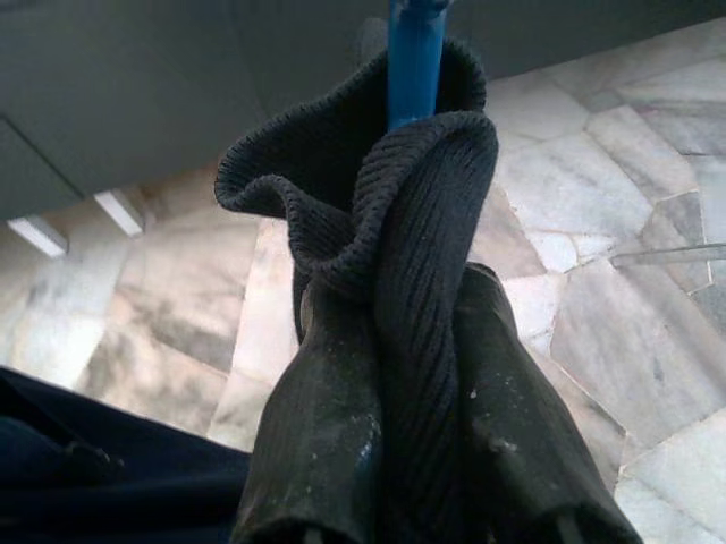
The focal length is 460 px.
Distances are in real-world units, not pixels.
The vector from point 85,197 to point 131,209 has a length of 0.17 m.
As the crow flies, point 254,151 to point 596,328 is 0.84 m.
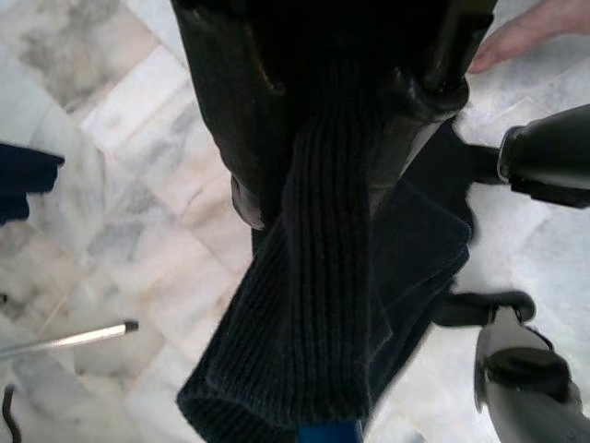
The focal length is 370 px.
The vector from point 163,273 to point 148,147 has a length of 0.30 m.
As the crow flies, point 567,56 to point 439,416 is 0.71 m.
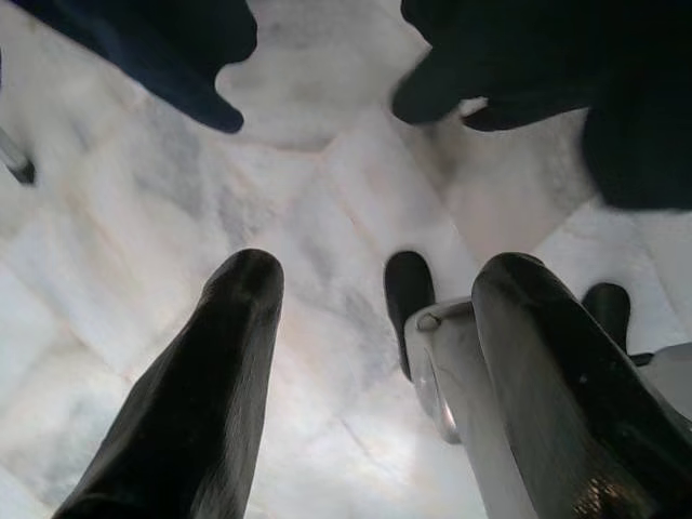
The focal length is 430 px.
The vector from point 509,294 to point 167,207 has a length of 0.62 m.
As the crow flies, point 277,504 to point 222,362 is 0.69 m.
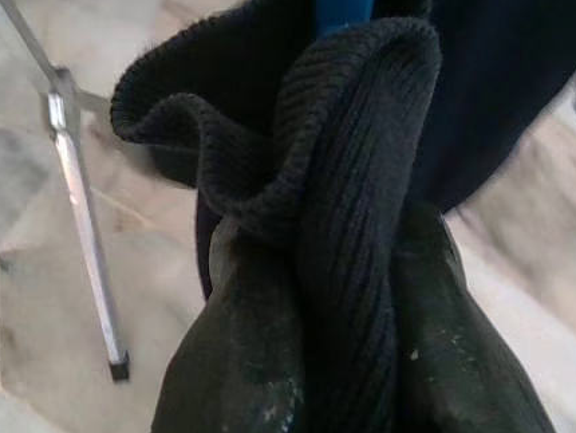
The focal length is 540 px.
The vector from point 369,262 to point 158,239 has a length of 0.79 m.
As the crow flies, point 10,258 to point 529,203 is 0.82 m.
